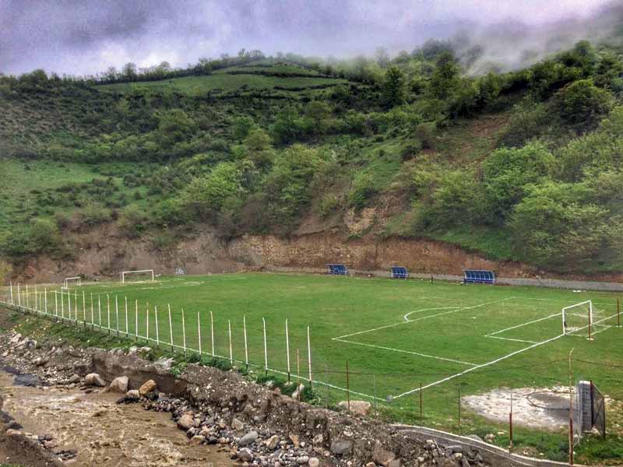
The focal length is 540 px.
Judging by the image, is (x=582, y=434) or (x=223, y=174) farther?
(x=223, y=174)

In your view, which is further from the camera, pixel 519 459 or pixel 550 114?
pixel 550 114

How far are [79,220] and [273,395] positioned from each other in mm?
46500

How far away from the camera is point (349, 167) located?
201ft

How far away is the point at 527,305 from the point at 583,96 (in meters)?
27.3

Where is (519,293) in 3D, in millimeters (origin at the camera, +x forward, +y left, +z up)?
(32906, -12691, -3677)

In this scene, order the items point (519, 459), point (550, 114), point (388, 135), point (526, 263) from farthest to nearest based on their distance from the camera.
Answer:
point (388, 135), point (550, 114), point (526, 263), point (519, 459)

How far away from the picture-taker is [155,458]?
13586 millimetres

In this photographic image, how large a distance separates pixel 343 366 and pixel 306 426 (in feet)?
13.0

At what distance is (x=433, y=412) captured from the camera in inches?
520

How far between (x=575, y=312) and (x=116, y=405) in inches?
781

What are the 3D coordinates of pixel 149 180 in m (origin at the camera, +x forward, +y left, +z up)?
(71.81, 21.59, 7.09)

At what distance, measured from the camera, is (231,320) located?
85.2ft

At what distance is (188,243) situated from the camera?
194 ft

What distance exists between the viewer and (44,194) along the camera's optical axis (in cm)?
6253

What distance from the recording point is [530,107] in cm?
5181

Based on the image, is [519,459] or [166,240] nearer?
[519,459]

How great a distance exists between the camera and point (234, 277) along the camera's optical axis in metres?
50.5

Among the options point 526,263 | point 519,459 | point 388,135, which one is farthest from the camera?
point 388,135

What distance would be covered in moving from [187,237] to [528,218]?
35.9 meters

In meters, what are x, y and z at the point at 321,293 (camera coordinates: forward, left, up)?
(35.75, -0.64, -3.99)

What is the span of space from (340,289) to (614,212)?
18596 mm

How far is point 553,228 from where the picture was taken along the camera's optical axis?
36625 millimetres
